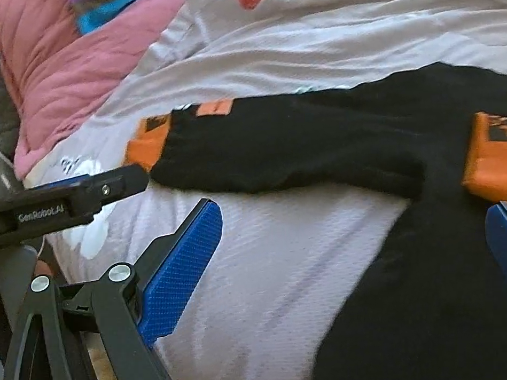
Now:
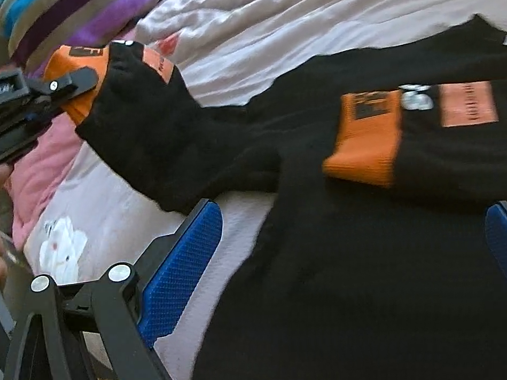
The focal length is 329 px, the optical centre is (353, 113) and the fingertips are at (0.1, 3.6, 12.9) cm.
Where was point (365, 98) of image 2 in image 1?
[498, 122]
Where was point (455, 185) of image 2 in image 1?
out of view
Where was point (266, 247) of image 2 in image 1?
[406, 255]
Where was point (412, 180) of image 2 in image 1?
out of view
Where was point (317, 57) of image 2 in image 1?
[439, 64]
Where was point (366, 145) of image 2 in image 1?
[503, 169]
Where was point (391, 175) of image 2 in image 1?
out of view
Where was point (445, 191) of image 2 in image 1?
out of view
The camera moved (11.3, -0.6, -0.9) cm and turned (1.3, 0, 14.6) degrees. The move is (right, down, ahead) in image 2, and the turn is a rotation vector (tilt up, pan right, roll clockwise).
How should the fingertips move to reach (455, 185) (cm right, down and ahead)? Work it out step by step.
Same point in image 1: out of view, so can't triangulate
Estimated depth ≈ 20.1 cm
Right of the camera ≈ 6.5 cm
Down from the camera ≈ 4.6 cm
Offset = (right, down, depth) − fingertips = (6.5, 4.6, 20.1) − (0.1, 3.6, 12.9) = (6.4, 1.0, 7.2) cm
Between the fingers? no
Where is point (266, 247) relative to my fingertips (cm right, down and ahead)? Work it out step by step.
Same point in image 1: (406, 255)
Lens distortion: too large to triangulate
Estimated depth ≈ 20.1 cm
Right of the camera ≈ -5.8 cm
Down from the camera ≈ 9.0 cm
Offset = (right, down, depth) − fingertips = (-5.8, 9.0, 20.1) − (0.1, 3.6, 12.9) = (-5.9, 5.4, 7.2) cm
Between the fingers? no
